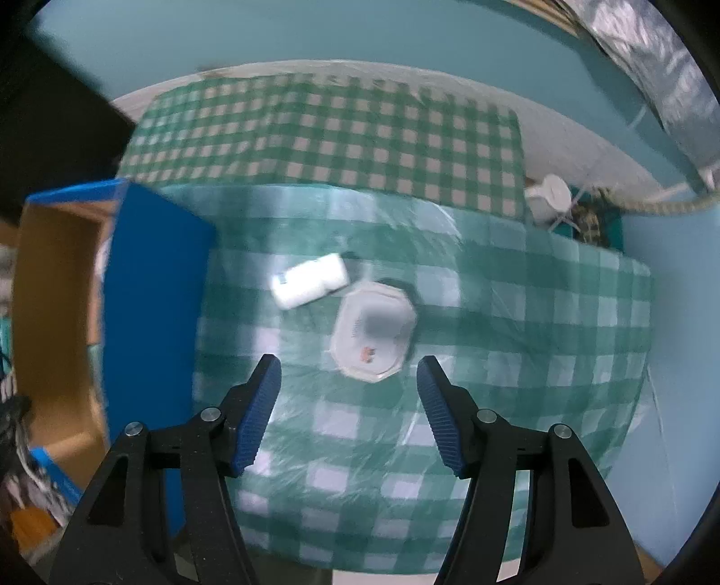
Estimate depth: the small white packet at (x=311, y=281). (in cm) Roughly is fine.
I'd say 19 centimeters.
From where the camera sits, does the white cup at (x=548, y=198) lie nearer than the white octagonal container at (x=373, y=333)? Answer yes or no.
no
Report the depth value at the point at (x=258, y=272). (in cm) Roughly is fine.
Somewhere near 21 centimeters.
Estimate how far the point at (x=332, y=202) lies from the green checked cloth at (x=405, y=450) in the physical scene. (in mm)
About 210 millimeters apart.
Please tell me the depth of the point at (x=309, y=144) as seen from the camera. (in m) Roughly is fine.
The camera is 0.56 meters from the point at (x=309, y=144).
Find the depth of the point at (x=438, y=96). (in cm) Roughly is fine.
Roughly 54 centimeters from the viewpoint.
